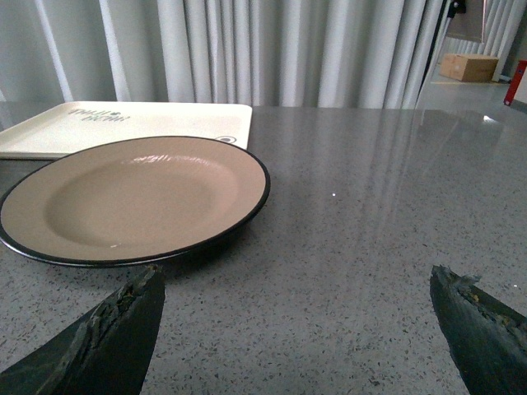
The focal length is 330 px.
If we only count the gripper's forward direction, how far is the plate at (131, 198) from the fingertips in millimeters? 211 mm
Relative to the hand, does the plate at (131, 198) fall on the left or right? Left
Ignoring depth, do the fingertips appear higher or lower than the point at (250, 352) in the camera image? Higher
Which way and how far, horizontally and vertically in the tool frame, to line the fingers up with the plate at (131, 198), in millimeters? 142 mm left and 93 mm down
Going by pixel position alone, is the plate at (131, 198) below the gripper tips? No
